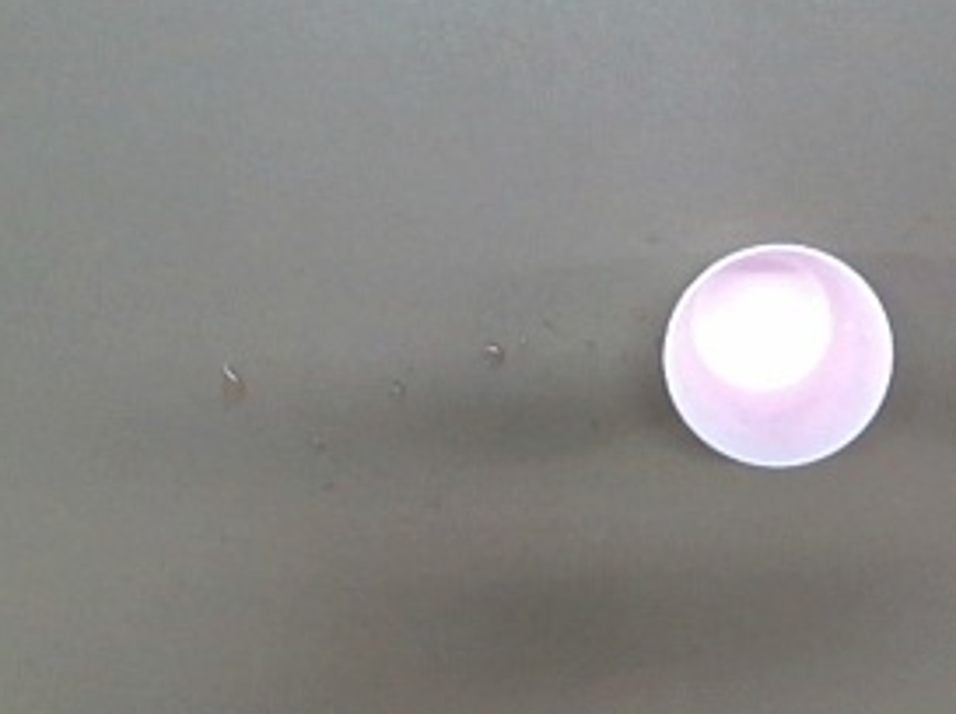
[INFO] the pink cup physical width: 8.6 centimeters
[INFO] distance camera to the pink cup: 52.1 centimeters
